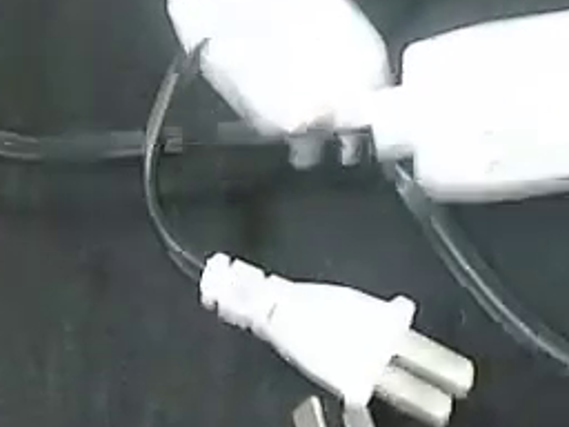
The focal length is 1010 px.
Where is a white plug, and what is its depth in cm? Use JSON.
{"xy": [532, 105], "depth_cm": 20.2}
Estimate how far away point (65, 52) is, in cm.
24.6
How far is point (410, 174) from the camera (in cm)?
21.7
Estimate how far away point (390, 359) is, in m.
0.19
